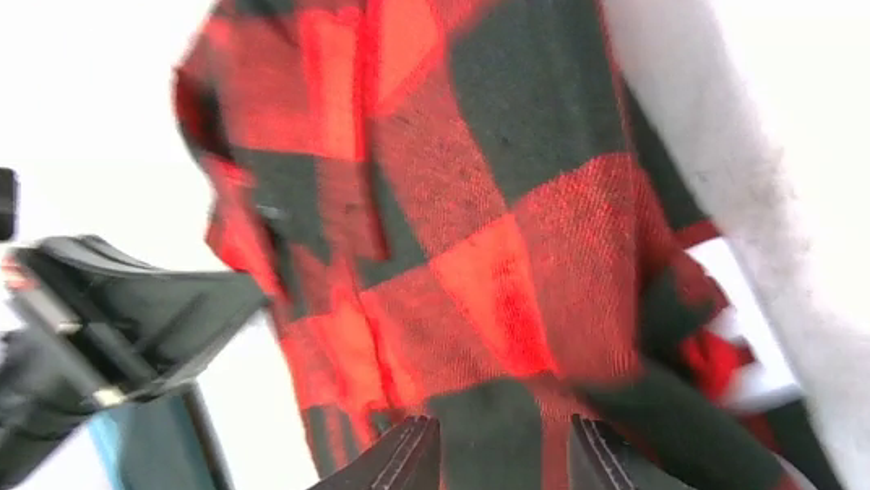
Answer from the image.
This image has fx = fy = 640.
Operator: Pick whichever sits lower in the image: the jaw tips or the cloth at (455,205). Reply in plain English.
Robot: In the image, the jaw tips appear lower than the cloth at (455,205).
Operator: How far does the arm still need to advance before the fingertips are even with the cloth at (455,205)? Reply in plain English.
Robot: 1.9 inches in the pointing direction.
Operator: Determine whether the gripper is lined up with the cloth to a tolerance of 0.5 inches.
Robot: nope
